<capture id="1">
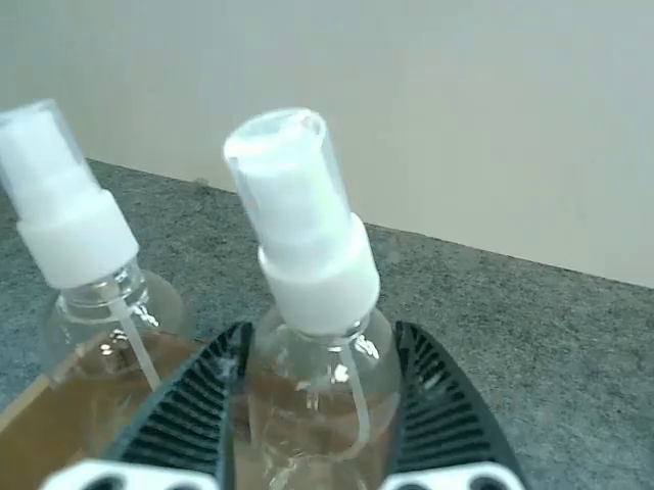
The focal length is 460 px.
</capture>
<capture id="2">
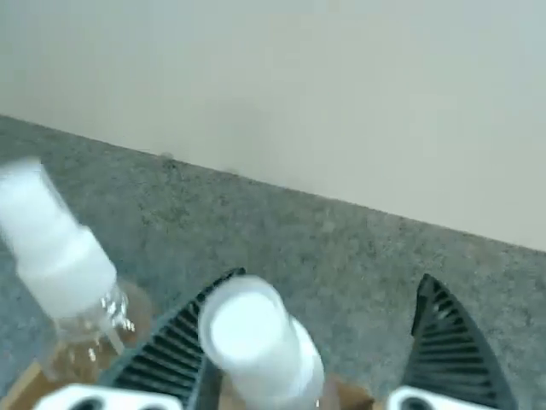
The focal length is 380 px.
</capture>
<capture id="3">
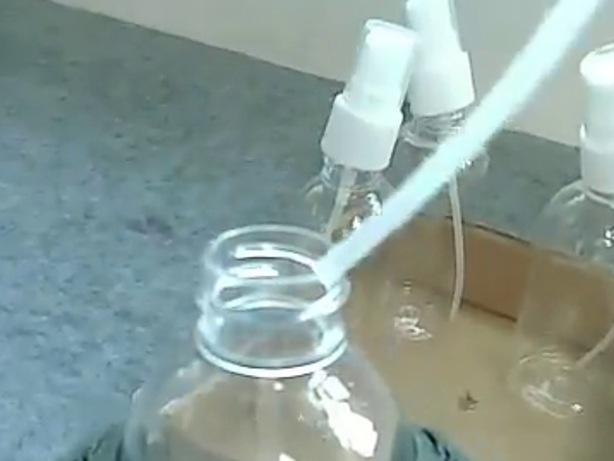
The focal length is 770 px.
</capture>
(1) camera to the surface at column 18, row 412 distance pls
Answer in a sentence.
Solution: I'd estimate 0.301 meters.
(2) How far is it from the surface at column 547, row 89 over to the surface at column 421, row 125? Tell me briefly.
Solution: Close to 0.219 meters.
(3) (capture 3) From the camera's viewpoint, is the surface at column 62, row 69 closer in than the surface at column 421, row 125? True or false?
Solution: False
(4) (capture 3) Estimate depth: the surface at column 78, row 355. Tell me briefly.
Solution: Estimated at 0.328 meters.
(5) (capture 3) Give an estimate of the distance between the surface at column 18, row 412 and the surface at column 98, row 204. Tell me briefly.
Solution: Best guess: 0.147 meters.
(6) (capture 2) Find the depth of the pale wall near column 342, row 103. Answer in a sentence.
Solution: The depth is 0.273 meters.
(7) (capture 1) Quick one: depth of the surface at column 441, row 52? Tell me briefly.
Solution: 0.255 meters.
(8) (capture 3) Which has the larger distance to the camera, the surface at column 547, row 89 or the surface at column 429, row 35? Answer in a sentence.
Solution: The surface at column 547, row 89 is the farther one.
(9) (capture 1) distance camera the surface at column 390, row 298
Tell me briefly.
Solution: About 0.271 meters from the camera.
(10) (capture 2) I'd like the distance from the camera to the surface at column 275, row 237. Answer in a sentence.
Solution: The depth is 0.291 meters.
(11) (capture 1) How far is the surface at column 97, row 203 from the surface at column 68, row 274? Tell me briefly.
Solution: Roughly 0.018 meters.
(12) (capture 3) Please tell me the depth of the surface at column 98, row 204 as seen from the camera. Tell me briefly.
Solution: About 0.420 meters from the camera.
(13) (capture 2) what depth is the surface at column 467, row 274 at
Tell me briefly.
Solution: Maybe 0.275 meters.
